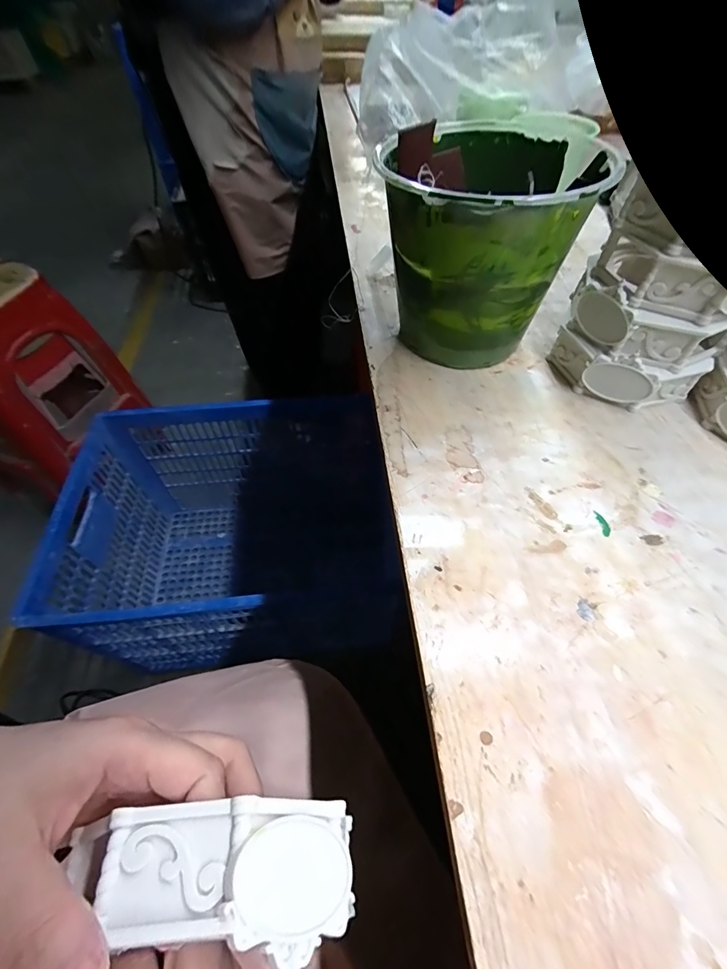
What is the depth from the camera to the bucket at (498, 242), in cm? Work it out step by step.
Opposite edges: (491, 121), (491, 367)
Real span across the line of sight ≈ 20.6 cm
Span in pixels = 367 − 121 = 246 px
Focal length ≈ 390 px
Depth = focal length × real span / span in pixels = 390 × 20.6 / 246 = 32.7 cm
